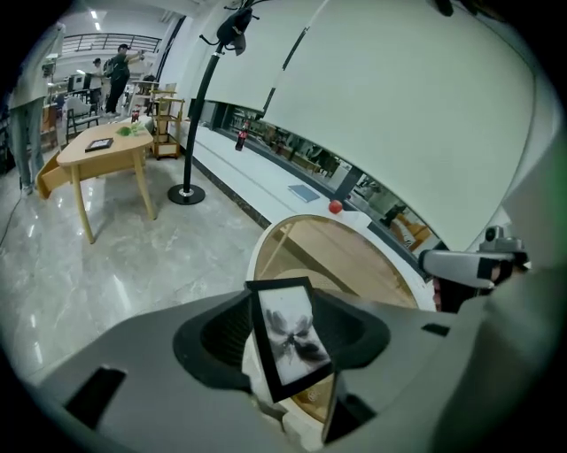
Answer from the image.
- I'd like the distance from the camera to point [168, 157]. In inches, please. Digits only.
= 49.3
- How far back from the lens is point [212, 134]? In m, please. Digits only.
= 1.280
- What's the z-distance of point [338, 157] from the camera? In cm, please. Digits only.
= 74.3
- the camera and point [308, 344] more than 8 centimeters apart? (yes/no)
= Yes.
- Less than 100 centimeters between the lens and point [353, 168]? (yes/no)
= Yes.
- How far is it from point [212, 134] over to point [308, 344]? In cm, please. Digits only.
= 189.1
